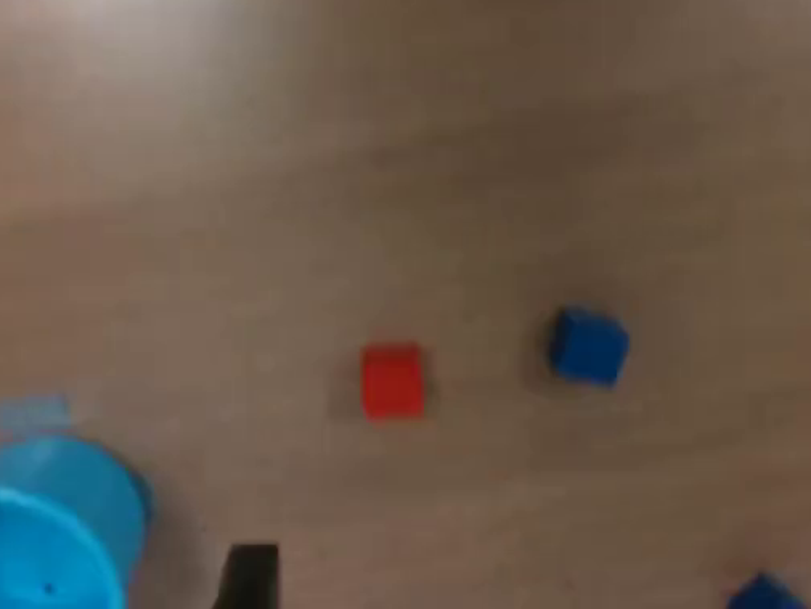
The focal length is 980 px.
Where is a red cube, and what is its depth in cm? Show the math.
Position in the image: (394, 380)
Edge pixels: (363, 380), (421, 380)
Apparent span = 421 - 363 = 58 px
Real span ≈ 2.4 cm
Distance from the camera = focal length × real span / apparent span = 980 × 2.4 / 58 = 40.6 cm
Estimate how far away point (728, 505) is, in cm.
45.0
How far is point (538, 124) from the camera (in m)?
0.419
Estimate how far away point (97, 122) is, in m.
0.421
